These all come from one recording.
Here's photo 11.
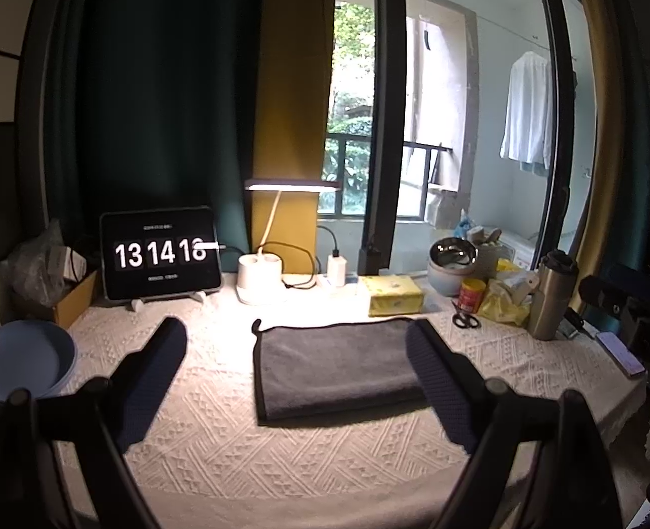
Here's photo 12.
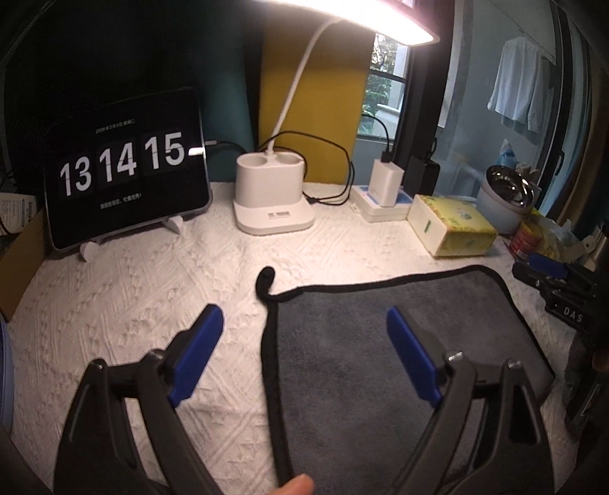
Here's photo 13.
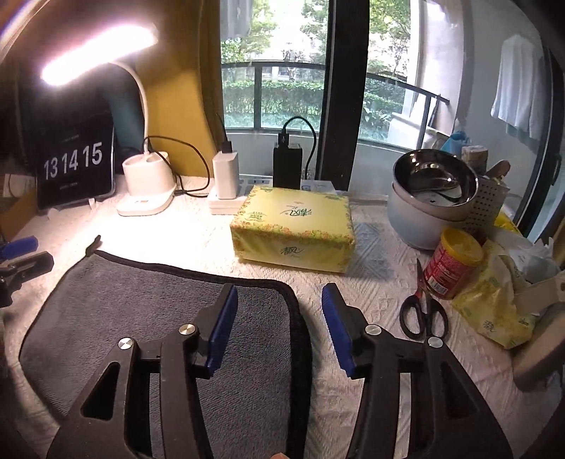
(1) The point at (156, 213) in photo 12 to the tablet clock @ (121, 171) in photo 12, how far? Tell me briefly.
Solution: Straight line: 3.0 inches.
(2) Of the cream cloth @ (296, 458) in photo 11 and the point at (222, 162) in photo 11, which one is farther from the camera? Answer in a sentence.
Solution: The point at (222, 162) in photo 11 is further.
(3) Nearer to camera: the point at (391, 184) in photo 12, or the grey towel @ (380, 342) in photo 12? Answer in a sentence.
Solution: The grey towel @ (380, 342) in photo 12 is nearer.
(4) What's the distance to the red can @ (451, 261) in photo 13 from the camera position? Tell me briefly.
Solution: 6.5 inches.
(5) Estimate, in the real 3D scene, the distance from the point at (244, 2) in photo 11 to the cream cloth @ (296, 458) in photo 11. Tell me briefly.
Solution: Best guess: 28.8 inches.
